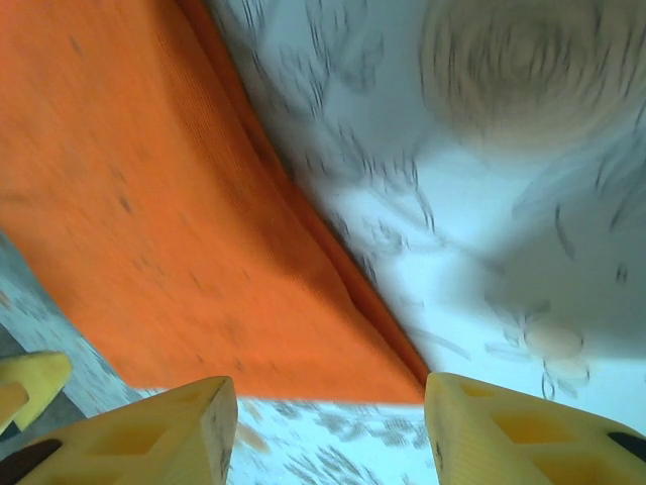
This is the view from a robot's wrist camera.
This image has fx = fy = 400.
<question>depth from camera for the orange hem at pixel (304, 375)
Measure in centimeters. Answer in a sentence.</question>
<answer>From the viewpoint of this photo, the orange hem at pixel (304, 375) is 15.0 cm away.</answer>
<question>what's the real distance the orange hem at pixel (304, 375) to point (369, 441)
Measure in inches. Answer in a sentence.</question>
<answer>The orange hem at pixel (304, 375) and point (369, 441) are 1.9 in apart.</answer>
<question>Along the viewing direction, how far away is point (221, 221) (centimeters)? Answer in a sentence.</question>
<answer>Point (221, 221) has a depth from the camera of 11.6 cm.</answer>
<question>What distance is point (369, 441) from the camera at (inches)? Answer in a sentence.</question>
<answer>From the viewpoint of this photo, point (369, 441) is 6.7 in away.</answer>
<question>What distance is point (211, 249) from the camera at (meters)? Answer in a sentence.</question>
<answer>The distance between the lens and point (211, 249) is 0.131 m.</answer>
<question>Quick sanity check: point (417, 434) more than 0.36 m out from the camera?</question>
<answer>No</answer>
